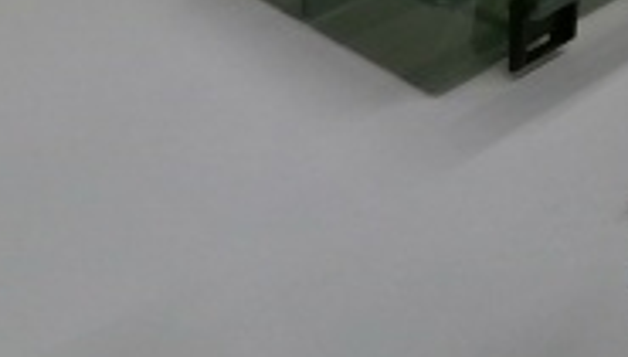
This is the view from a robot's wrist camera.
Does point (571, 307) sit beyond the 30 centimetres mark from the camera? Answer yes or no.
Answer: no
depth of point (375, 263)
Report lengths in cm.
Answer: 18.1
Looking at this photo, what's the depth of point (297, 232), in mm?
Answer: 189
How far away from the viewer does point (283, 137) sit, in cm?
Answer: 21.9
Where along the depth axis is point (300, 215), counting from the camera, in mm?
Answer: 194
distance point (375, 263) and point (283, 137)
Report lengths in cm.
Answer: 5.5
